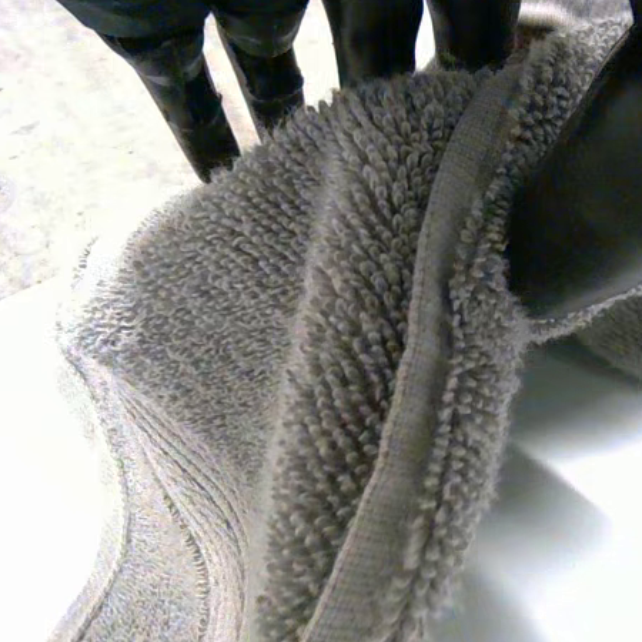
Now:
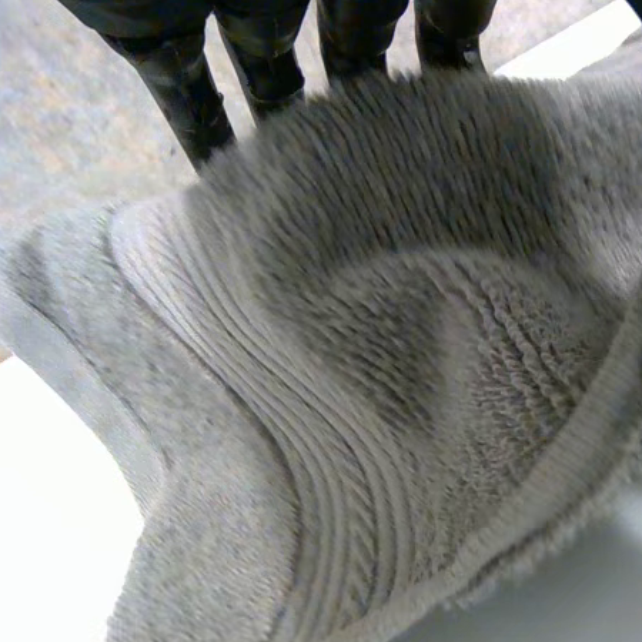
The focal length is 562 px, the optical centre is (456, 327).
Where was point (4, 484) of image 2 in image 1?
out of view
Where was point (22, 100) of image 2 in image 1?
out of view
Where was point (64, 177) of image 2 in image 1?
out of view
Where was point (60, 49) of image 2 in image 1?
out of view
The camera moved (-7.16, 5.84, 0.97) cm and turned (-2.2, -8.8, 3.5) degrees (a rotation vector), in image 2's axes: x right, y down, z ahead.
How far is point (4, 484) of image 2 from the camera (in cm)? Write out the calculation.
Same point in image 1: out of view, so can't triangulate
Estimated depth ≈ 33.4 cm
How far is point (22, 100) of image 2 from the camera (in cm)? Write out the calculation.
Same point in image 1: out of view, so can't triangulate
Estimated depth ≈ 54.7 cm
